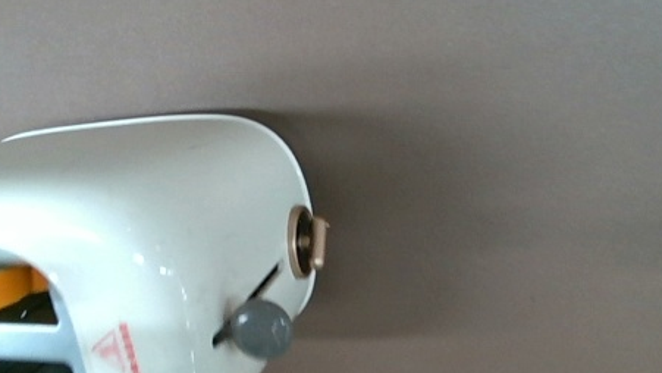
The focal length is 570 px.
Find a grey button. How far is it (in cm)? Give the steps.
Location: (262, 329)
Endpoints: (239, 306), (283, 351)
Size in the image = √((283 - 239)² + (351 - 306)²) = 63 px
Physical size ≈ 2.3 cm
Depth = focal length × physical size / size in the image = 570 × 2.3 / 63 = 20.8 cm
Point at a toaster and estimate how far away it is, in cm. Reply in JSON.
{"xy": [109, 273], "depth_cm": 19.9}
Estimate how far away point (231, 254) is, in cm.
22.8
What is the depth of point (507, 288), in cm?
32.7
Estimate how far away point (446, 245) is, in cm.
32.8
